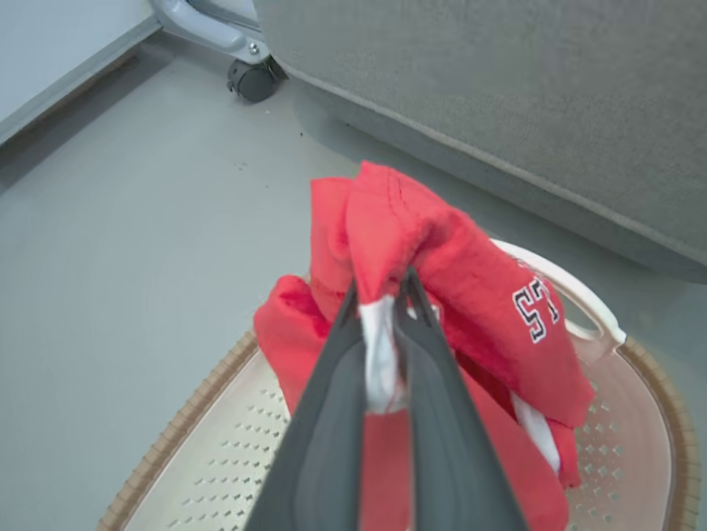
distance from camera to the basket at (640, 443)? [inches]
The depth is 7.7 in.
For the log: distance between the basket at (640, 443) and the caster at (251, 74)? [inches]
Roughly 22.3 in in a straight line.
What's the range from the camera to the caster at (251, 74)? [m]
Around 0.499 m.
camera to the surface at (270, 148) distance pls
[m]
I'd say 0.485 m.
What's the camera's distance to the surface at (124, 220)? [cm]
Around 45.5 cm.
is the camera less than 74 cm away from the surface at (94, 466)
yes
